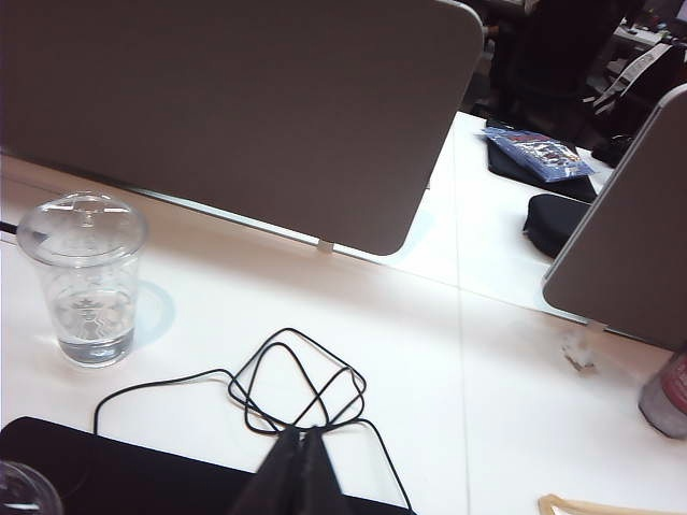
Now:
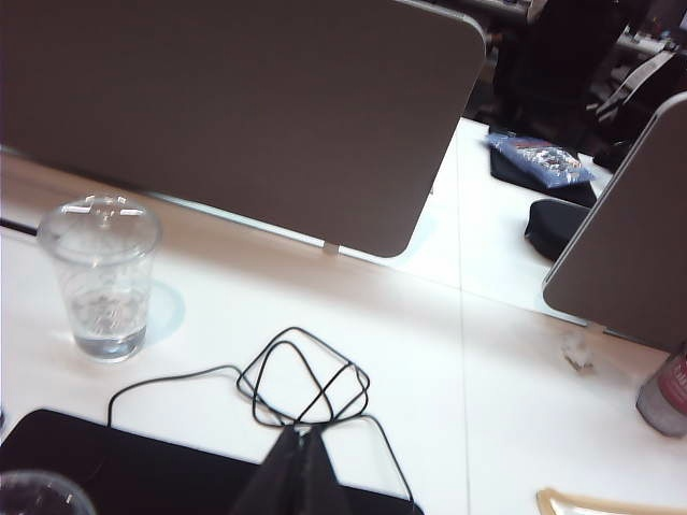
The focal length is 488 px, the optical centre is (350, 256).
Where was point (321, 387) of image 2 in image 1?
[317, 392]
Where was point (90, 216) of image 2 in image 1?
[73, 215]
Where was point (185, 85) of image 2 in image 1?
[173, 77]
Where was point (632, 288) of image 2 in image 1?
[634, 286]
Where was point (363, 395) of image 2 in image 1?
[360, 399]
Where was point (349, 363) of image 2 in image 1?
[346, 366]
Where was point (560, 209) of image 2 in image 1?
[559, 204]
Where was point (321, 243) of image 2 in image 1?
[316, 241]
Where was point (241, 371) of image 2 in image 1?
[233, 375]
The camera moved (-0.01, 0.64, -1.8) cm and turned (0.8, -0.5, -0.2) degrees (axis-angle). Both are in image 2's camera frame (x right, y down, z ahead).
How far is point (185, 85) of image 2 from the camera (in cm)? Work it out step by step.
Match in image 1: (173, 77)
Lens distortion: small
Without the rotation = (173, 77) rotated by (-0.8, 0.5, 0.2) degrees = (179, 85)
Parallax in x = 179 - 185 = -6 px, too small to triangulate
Estimated depth ≈ 56.6 cm
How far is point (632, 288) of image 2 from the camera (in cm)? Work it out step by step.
Match in image 1: (634, 286)
Lens distortion: small
Without the rotation = (634, 286) rotated by (-0.8, 0.5, 0.2) degrees = (640, 294)
Parallax in x = 640 - 632 = 8 px, too small to triangulate
Estimated depth ≈ 65.0 cm
